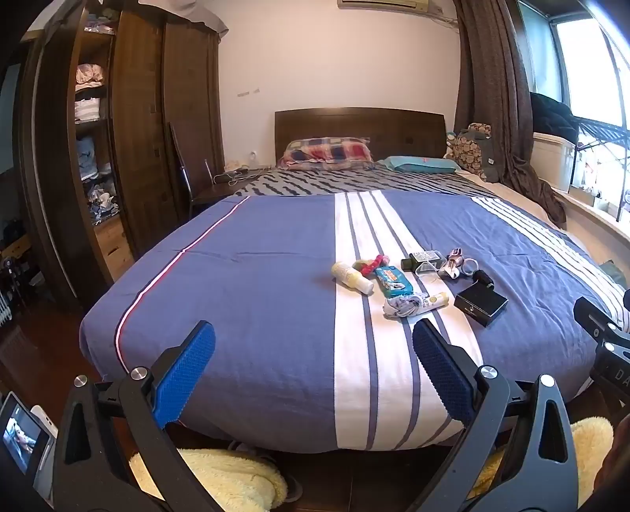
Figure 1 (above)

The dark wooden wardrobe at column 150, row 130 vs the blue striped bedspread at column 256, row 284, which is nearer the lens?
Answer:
the blue striped bedspread
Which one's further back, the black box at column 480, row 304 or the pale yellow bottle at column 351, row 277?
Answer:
the pale yellow bottle
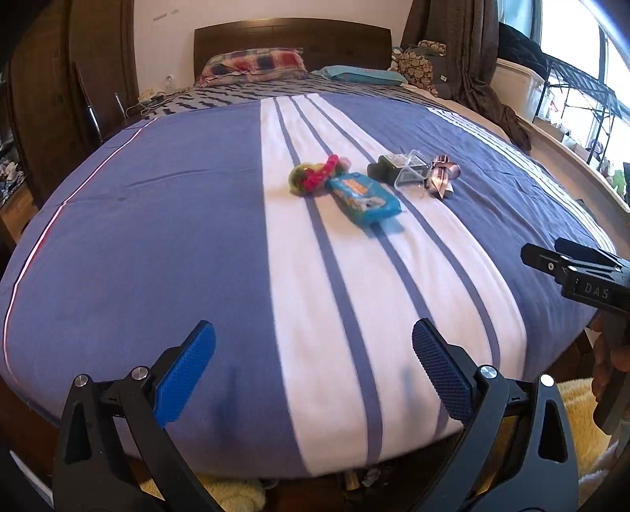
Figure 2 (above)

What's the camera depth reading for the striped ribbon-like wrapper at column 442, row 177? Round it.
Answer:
roughly 26 centimeters
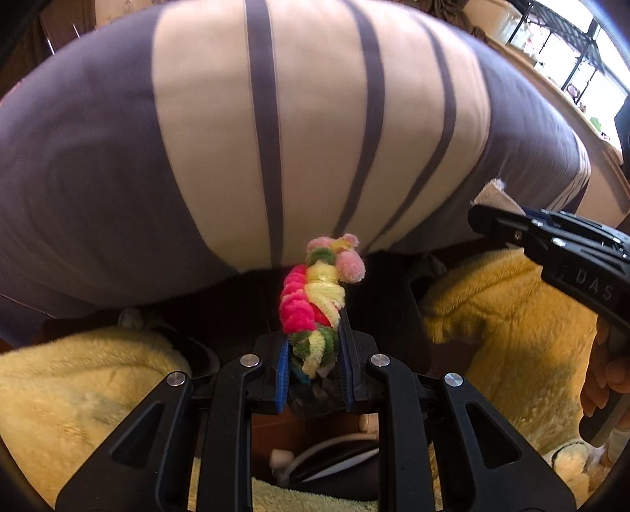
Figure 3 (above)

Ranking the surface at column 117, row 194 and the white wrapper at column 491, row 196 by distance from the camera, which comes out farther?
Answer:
the white wrapper at column 491, row 196
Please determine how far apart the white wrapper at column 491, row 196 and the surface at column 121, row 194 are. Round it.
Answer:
roughly 21 centimeters
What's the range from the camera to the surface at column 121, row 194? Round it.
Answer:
roughly 9 centimeters
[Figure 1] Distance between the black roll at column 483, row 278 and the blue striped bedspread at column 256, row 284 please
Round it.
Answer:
roughly 42 centimeters
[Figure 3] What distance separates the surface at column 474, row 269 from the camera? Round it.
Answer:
roughly 33 centimeters
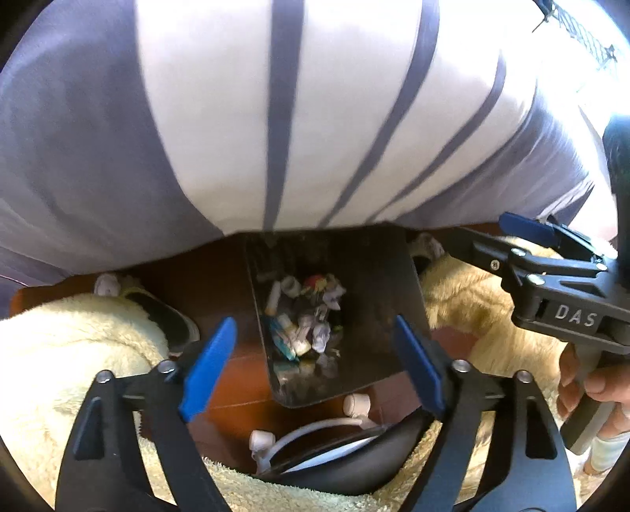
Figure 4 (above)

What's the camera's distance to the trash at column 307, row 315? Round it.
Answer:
roughly 43 centimeters
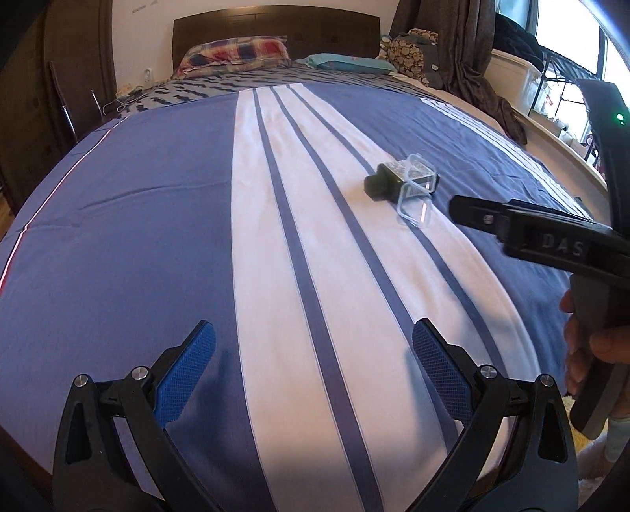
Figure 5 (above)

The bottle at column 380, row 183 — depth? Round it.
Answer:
roughly 22 centimeters
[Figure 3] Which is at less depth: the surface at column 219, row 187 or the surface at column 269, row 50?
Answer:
the surface at column 269, row 50
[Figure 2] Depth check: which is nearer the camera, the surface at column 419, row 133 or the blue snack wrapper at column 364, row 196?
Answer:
the blue snack wrapper at column 364, row 196
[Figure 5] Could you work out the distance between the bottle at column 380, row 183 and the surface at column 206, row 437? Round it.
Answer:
roughly 24 centimeters
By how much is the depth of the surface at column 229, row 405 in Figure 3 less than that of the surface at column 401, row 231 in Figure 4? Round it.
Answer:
24 centimeters
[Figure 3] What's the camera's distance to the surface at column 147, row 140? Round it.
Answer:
roughly 8 centimeters
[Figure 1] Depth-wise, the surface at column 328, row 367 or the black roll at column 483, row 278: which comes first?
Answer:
the surface at column 328, row 367
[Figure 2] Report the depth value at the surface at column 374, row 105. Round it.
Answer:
roughly 65 centimeters
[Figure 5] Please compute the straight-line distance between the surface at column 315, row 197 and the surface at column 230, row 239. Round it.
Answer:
roughly 9 centimeters
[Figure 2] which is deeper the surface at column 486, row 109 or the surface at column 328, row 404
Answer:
the surface at column 486, row 109
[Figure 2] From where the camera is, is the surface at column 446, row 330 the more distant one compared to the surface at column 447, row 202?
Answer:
nope
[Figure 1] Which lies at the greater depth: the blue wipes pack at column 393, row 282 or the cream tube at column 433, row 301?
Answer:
the blue wipes pack
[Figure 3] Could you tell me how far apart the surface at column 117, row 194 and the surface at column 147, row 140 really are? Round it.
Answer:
roughly 3 centimeters
